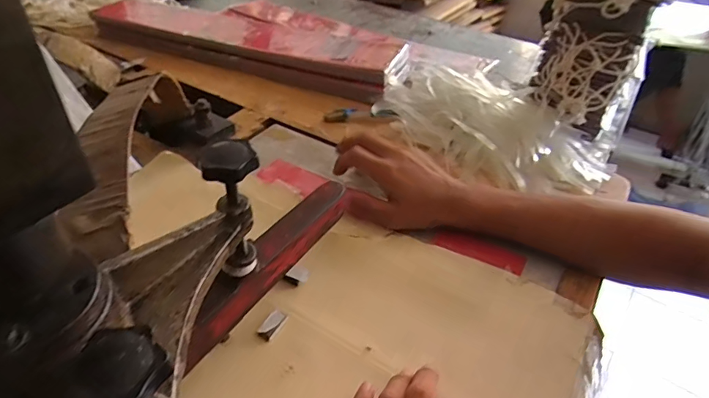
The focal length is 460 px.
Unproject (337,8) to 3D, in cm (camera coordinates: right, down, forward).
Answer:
(-4.2, -46.6, 112.2)

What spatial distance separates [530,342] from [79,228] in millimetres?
353

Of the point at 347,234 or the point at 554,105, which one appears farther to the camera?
the point at 554,105

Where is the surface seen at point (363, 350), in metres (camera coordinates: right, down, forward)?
(0.007, 0.120, 0.365)

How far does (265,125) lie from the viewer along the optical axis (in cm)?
64.2

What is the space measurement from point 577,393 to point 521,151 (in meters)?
0.289

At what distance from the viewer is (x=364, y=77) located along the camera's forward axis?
2.270ft

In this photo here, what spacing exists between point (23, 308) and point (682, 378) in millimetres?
1711

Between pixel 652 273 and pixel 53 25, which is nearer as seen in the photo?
pixel 652 273

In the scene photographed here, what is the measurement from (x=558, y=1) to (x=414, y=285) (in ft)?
1.387

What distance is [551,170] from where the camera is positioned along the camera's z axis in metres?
0.559

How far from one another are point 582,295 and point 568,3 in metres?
0.365

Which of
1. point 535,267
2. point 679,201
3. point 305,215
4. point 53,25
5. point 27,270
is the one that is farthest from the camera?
point 679,201

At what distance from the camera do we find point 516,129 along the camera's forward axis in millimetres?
572

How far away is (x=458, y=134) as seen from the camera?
1.903 feet

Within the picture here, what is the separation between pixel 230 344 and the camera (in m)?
0.366

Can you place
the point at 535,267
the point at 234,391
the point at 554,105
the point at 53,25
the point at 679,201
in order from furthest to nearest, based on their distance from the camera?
1. the point at 679,201
2. the point at 53,25
3. the point at 554,105
4. the point at 535,267
5. the point at 234,391

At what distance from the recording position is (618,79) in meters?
0.565

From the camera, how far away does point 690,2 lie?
1960mm

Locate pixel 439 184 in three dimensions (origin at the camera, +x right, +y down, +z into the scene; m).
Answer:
(0.086, -0.014, 0.466)

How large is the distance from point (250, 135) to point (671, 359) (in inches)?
57.18

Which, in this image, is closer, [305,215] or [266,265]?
[266,265]

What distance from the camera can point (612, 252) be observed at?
1.428ft
